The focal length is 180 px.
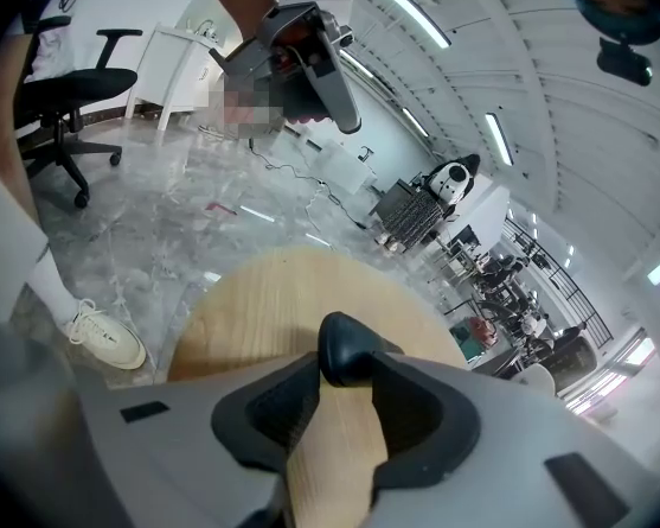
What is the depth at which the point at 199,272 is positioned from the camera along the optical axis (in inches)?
22.98

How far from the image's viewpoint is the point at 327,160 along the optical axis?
9.428 ft

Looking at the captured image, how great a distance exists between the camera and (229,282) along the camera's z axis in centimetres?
14.6

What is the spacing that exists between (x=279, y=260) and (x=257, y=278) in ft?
0.134

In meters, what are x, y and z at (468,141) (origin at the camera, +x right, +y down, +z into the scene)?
(3.423, -3.091, 3.209)

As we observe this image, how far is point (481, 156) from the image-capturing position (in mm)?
3208

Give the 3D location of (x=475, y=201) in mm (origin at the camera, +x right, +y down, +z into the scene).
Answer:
(3642, -1598, 3548)

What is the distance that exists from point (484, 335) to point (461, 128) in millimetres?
4739

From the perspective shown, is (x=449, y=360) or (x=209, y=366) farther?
(x=449, y=360)

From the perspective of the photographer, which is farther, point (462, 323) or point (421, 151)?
point (421, 151)

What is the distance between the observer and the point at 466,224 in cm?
373.4

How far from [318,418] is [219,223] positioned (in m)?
0.922

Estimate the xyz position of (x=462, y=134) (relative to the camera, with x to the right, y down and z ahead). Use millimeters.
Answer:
(3240, -3237, 3175)

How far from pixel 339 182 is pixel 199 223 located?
2795 mm

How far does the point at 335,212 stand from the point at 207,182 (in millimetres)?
1254

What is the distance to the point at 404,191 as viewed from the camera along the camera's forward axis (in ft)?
7.529

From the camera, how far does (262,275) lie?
174mm

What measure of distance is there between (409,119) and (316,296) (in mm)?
6667

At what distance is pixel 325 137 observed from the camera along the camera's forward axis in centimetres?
486.2

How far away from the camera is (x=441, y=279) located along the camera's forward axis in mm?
3044

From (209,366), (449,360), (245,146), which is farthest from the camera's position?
(245,146)

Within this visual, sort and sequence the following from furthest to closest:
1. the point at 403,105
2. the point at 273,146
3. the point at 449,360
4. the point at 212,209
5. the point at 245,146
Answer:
the point at 403,105 > the point at 273,146 > the point at 245,146 > the point at 212,209 > the point at 449,360

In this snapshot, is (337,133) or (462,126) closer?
(462,126)
